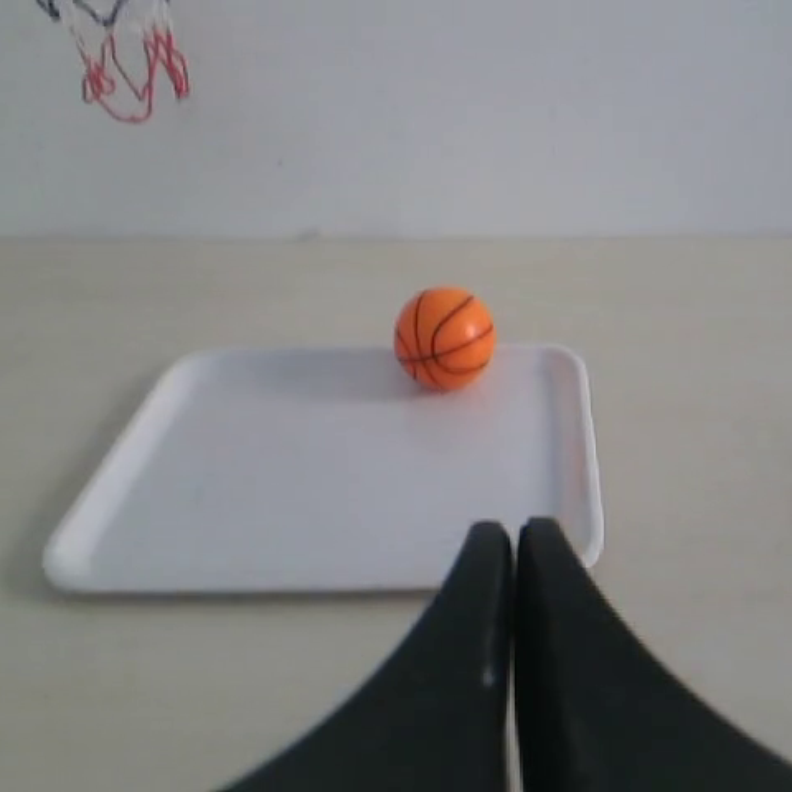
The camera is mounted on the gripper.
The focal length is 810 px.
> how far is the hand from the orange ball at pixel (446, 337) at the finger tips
34.0 centimeters
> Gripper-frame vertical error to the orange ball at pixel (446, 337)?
down 7.4 centimeters
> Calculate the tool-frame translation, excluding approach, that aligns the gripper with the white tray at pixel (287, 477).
left 11.7 centimeters, down 13.5 centimeters
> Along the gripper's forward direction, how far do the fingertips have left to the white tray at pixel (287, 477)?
28.2 centimeters
